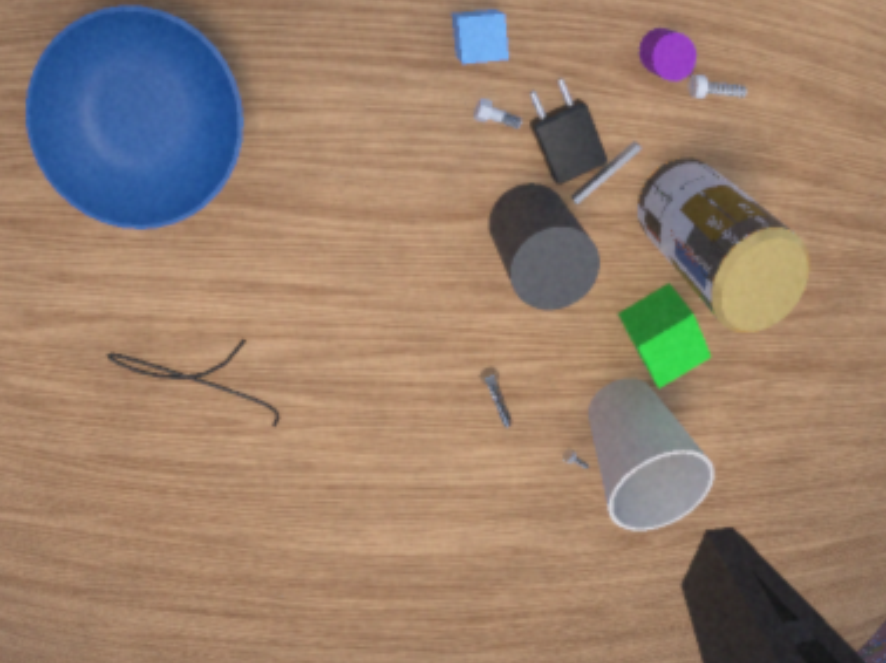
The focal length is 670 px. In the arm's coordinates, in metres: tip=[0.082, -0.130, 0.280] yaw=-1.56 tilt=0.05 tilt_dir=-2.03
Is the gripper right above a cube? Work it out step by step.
Cube: pixel (479, 36)
Spot straight below the gripper: (345, 74)
Error right in the picture ≈ 0.075 m
Error up in the picture ≈ 0.027 m
Picture right, in the arm's axes = (cos(yaw), sin(yaw)) = (cos(-1.56), sin(-1.56)) = (0.011, -1.000)
Picture up, in the arm's axes = (-sin(yaw), cos(yaw)) = (1.000, 0.011)
Move = error right × picture right + error up × picture up = 0.075 × (0.011, -1.000) + 0.027 × (1.000, 0.011) = (0.028, -0.075) m
Target = tip + move = (0.082, -0.130) + (0.028, -0.075) = (0.110, -0.205) m
Distance to move = √(0.028² + (-0.075)²) = 0.080 m
Lined up (within 0.02 m)? 0.080 ≥ 0.02, so no
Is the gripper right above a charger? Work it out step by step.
Charger: pixel (568, 137)
Spot straight below the gripper: (345, 74)
Error right in the picture ≈ 0.136 m
Error up in the picture ≈ -0.033 m
Picture right, in the arm's axes = (cos(yaw), sin(yaw)) = (cos(-1.56), sin(-1.56)) = (0.011, -1.000)
Picture up, in the arm's axes = (-sin(yaw), cos(yaw)) = (1.000, 0.011)
Move = error right × picture right + error up × picture up = 0.136 × (0.011, -1.000) + (-0.033) × (1.000, 0.011) = (-0.032, -0.136) m
Target = tip + move = (0.082, -0.130) + (-0.032, -0.136) = (0.050, -0.266) m
Distance to move = √((-0.032)² + (-0.136)²) = 0.140 m
Lined up (within 0.02 m)? 0.140 ≥ 0.02, so no
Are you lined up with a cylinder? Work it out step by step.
Cylinder: pixel (542, 247)
Spot straight below the gripper: (345, 74)
Error right in the picture ≈ 0.109 m
Error up in the picture ≈ -0.082 m
Picture right, in the arm's axes = (cos(yaw), sin(yaw)) = (cos(-1.56), sin(-1.56)) = (0.011, -1.000)
Picture up, in the arm's axes = (-sin(yaw), cos(yaw)) = (1.000, 0.011)
Move = error right × picture right + error up × picture up = 0.109 × (0.011, -1.000) + (-0.082) × (1.000, 0.011) = (-0.081, -0.110) m
Target = tip + move = (0.082, -0.130) + (-0.081, -0.110) = (0.001, -0.240) m
Distance to move = √((-0.081)² + (-0.110)²) = 0.137 m
Lined up (within 0.02 m)? 0.137 ≥ 0.02, so no
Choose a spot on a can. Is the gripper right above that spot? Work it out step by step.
Can: pixel (723, 244)
Spot straight below the gripper: (345, 74)
Error right in the picture ≈ 0.199 m
Error up in the picture ≈ -0.062 m
Picture right, in the arm's axes = (cos(yaw), sin(yaw)) = (cos(-1.56), sin(-1.56)) = (0.011, -1.000)
Picture up, in the arm's axes = (-sin(yaw), cos(yaw)) = (1.000, 0.011)
Move = error right × picture right + error up × picture up = 0.199 × (0.011, -1.000) + (-0.062) × (1.000, 0.011) = (-0.060, -0.200) m
Target = tip + move = (0.082, -0.130) + (-0.060, -0.200) = (0.022, -0.330) m
Distance to move = √((-0.060)² + (-0.200)²) = 0.209 m
Lined up (within 0.02 m)? 0.209 ≥ 0.02, so no
